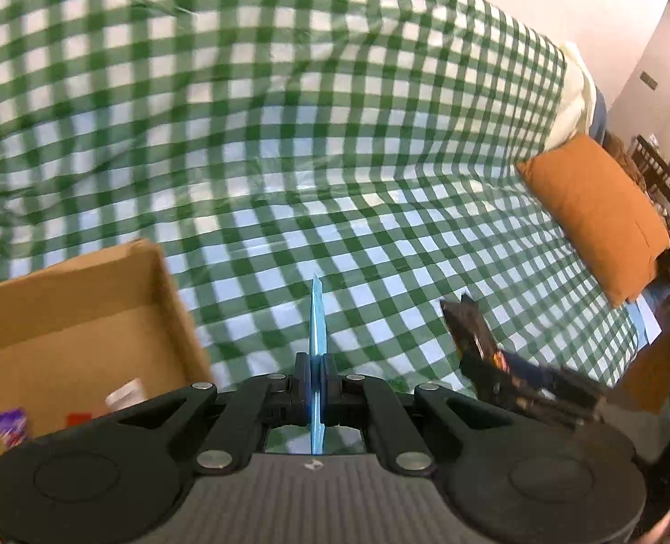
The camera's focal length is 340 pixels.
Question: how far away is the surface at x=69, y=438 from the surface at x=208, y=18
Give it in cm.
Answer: 48.7 centimetres.

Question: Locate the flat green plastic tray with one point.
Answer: Not visible.

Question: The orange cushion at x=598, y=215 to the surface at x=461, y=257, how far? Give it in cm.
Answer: 54.7 centimetres.

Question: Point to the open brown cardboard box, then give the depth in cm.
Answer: x=97, y=302, 29.8 centimetres

